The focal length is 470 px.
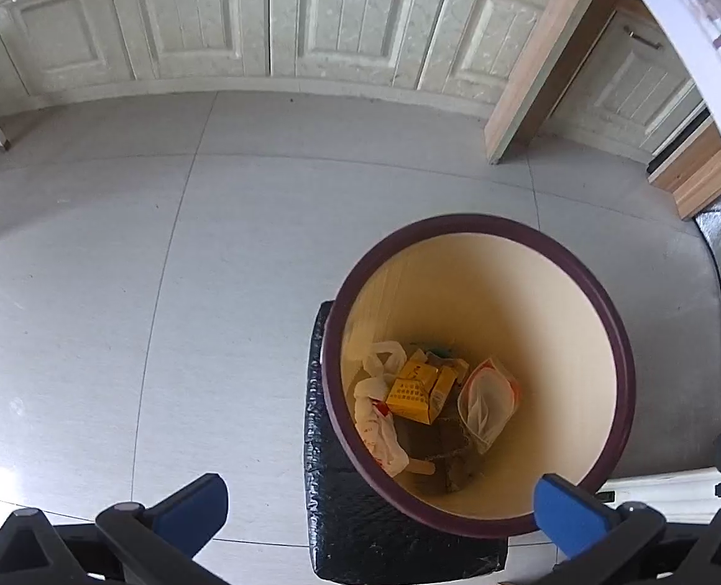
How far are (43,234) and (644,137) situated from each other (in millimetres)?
1502

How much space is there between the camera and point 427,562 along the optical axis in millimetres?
475

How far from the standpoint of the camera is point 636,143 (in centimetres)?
107.8

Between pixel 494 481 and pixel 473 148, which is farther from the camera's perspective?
pixel 473 148

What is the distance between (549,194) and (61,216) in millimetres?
1128

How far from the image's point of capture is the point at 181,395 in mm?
763

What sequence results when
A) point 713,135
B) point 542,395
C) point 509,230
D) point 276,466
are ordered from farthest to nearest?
point 713,135
point 276,466
point 542,395
point 509,230

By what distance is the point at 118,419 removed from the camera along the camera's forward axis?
732mm

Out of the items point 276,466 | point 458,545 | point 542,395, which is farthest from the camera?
point 276,466

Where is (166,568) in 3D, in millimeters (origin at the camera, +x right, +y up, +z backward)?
(-36, -47, -67)

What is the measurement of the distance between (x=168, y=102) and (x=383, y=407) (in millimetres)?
961

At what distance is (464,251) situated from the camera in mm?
389

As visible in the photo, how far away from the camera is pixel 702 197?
100.4 cm

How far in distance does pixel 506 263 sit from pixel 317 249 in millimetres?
555

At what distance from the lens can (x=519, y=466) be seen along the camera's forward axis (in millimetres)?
423

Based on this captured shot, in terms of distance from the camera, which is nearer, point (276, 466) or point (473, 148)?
point (276, 466)

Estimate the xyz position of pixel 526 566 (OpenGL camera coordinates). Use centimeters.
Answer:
(30.2, -48.8, -69.5)

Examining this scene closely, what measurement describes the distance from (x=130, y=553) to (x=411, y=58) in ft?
3.506

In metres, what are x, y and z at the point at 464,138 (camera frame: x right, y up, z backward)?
(0.247, 0.382, -1.074)

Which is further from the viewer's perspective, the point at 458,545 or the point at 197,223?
the point at 197,223

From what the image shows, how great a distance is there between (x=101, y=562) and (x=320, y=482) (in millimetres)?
466

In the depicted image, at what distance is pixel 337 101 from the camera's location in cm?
107.7

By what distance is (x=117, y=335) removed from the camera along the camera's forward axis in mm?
794
